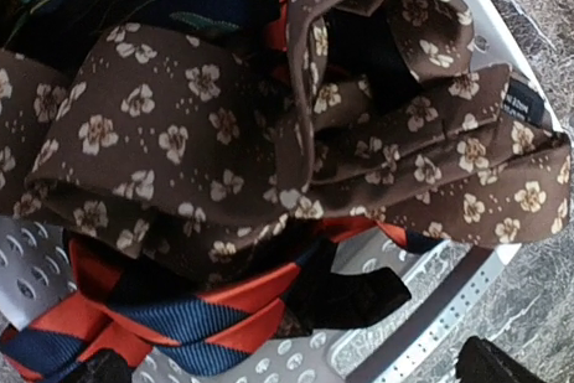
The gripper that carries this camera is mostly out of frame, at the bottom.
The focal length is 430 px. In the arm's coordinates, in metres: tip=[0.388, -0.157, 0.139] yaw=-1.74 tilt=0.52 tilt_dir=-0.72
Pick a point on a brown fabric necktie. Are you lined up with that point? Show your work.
Brown fabric necktie: pixel (174, 153)
Where the gripper would land: (255, 310)
Error right in the picture ≈ -0.024 m
Error up in the picture ≈ 0.054 m
Picture right, in the arm's axes = (cos(yaw), sin(yaw)) = (cos(-1.74), sin(-1.74)) = (-0.168, -0.986)
Picture up, in the arm's axes = (-sin(yaw), cos(yaw)) = (0.986, -0.168)
Move = error right × picture right + error up × picture up = -0.024 × (-0.168, -0.986) + 0.054 × (0.986, -0.168) = (0.057, 0.015) m
Goal = tip + move = (0.388, -0.157) + (0.057, 0.015) = (0.445, -0.142) m
Length of the move = √(0.057² + 0.015²) = 0.059 m
Lined up (within 0.02 m)? 0.059 ≥ 0.02, so no
